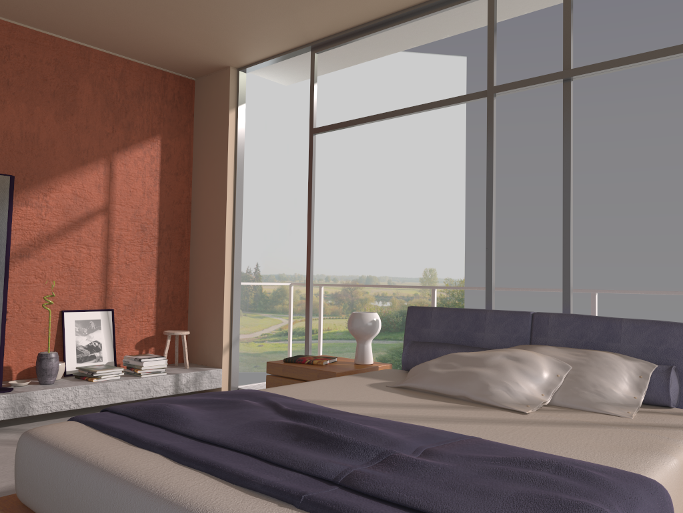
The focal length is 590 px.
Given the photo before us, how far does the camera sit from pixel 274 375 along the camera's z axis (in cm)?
392

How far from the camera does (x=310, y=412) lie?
228cm

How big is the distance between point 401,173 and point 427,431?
2185 centimetres

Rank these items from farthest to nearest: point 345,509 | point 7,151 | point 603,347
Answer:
point 7,151 → point 603,347 → point 345,509

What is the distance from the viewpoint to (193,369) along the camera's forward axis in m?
5.47

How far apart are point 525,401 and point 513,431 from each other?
0.45 meters

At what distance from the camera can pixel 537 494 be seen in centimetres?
141

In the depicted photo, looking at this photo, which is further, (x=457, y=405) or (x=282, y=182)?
(x=282, y=182)

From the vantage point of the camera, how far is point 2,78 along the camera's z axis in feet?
15.5

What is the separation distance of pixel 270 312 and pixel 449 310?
19.2 metres

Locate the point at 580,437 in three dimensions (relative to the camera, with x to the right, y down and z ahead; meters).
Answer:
(0.85, 0.64, 2.09)

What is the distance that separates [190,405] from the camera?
94.3 inches

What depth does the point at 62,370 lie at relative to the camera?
4789 mm

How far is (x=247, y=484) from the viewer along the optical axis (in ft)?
4.98

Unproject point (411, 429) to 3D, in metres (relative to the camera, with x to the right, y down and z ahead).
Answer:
(0.25, 0.61, 2.08)

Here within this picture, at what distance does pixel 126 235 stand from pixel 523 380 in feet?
13.3

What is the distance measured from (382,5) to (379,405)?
3.09 meters

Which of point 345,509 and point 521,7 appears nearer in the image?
point 345,509

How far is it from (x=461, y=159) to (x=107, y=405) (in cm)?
2062

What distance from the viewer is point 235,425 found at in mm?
2066

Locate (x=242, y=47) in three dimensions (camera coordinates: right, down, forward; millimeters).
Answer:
(-874, -1845, 5220)

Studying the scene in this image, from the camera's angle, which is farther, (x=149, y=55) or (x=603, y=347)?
(x=149, y=55)

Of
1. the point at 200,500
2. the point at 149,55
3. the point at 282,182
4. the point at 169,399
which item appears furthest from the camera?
the point at 282,182
